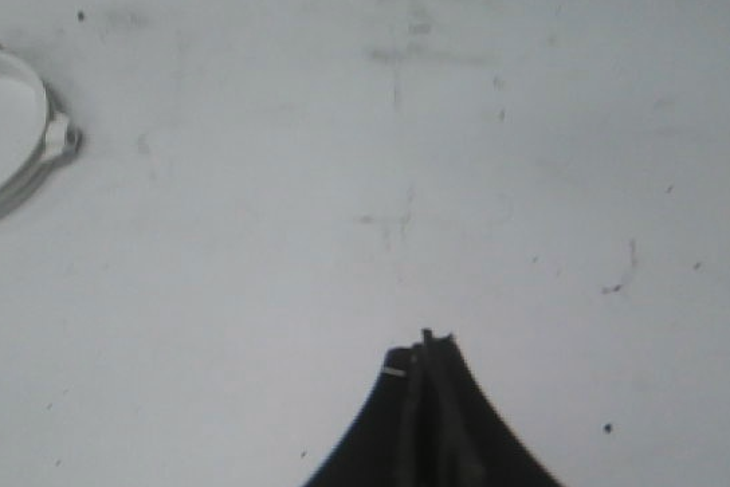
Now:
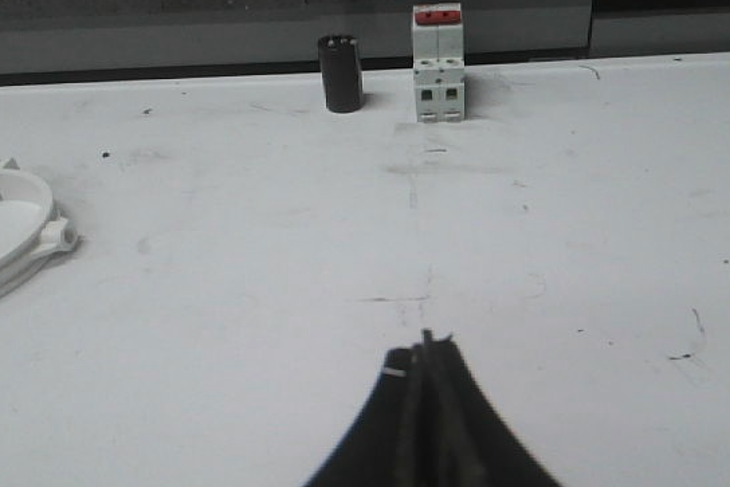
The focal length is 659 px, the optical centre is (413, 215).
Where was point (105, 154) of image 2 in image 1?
[80, 15]
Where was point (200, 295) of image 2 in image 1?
[206, 207]
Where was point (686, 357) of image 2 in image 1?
[616, 290]
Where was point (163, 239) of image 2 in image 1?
[160, 136]
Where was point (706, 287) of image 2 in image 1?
[647, 218]
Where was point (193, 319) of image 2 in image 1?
[204, 234]
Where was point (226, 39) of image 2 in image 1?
out of view
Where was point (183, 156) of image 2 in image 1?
[161, 21]
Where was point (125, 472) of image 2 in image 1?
[173, 381]
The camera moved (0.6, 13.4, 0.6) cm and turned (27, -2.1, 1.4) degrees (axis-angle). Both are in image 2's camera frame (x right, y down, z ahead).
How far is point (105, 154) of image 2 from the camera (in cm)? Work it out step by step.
Match in image 1: (80, 15)
Lens distortion: small
Without the rotation = (80, 15) rotated by (-27, 2.1, -1.4) degrees = (117, 341)
Shift in y = 341 - 154 = 187 px
Pixels from centre = 341 - 215 = 126 px
Depth = (focal length * move down - pixels from centre * move ahead) / shift = (659 * 13.4 - 126 * 0.6) / 187 = (8830.6 - 75.6) / 187 = 8755 / 187 = 46.8 cm
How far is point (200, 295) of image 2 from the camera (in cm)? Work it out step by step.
Match in image 1: (206, 207)
Lens distortion: small
Without the rotation = (206, 207) rotated by (-27, 2.1, -1.4) degrees = (214, 545)
Shift in y = 545 - 295 = 250 px
Pixels from centre = 545 - 215 = 330 px
Depth = (focal length * move down - pixels from centre * move ahead) / shift = (659 * 13.4 - 330 * 0.6) / 250 = (8830.6 - 198) / 250 = 8632.6 / 250 = 34.5 cm
